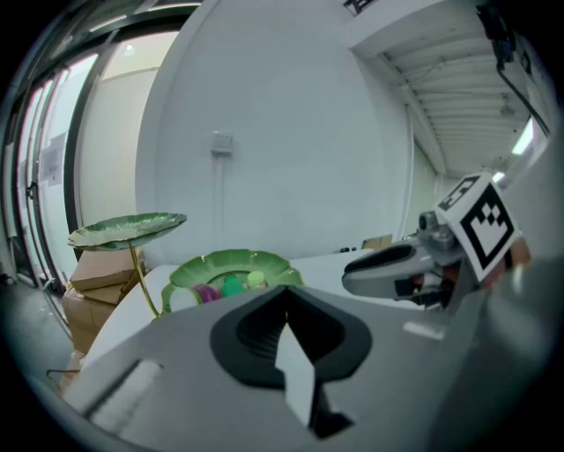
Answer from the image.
Prompt: Quick one: the point at 373,176 or the bowl located at 232,266, which is farther out from the camera?
Response: Depth comparison of the bowl located at 232,266 and the point at 373,176: the farther is the point at 373,176.

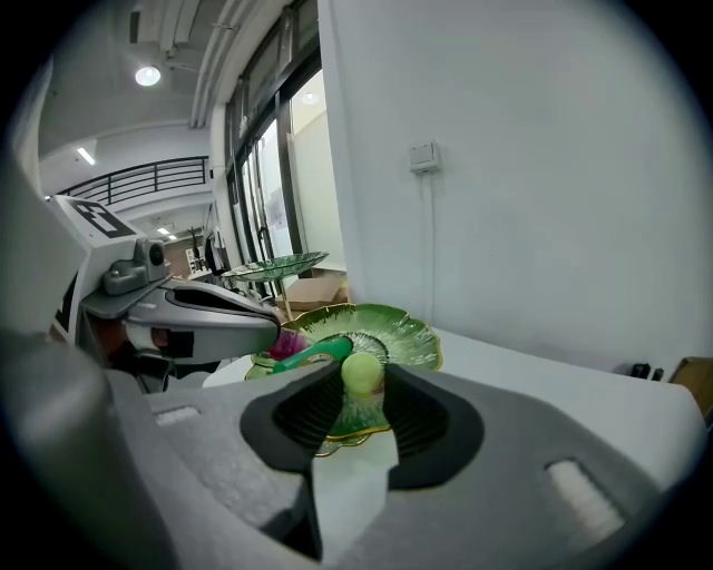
Prompt: Quick one: the point at 377,222 or the dish located at 396,334, which is farther out from the camera?
Response: Depth comparison of the dish located at 396,334 and the point at 377,222: the farther is the point at 377,222.

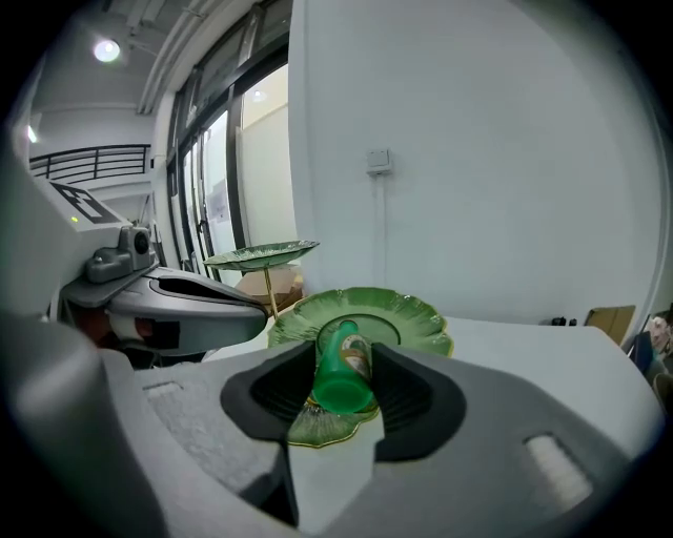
Prompt: Quick one: the point at 204,243 or the point at 482,234, which is farther out from the camera?
Response: Depth comparison of the point at 482,234 and the point at 204,243: the farther is the point at 204,243.

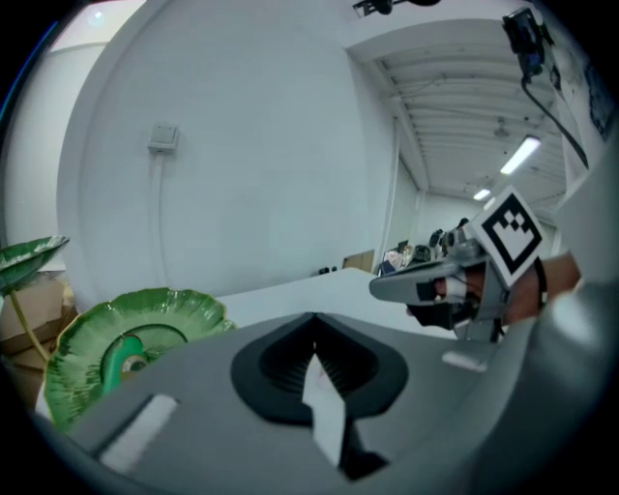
Prompt: Quick one: the point at 301,233 or the point at 397,243, which is farther out from the camera?
Response: Depth comparison of the point at 397,243 and the point at 301,233: the farther is the point at 397,243.

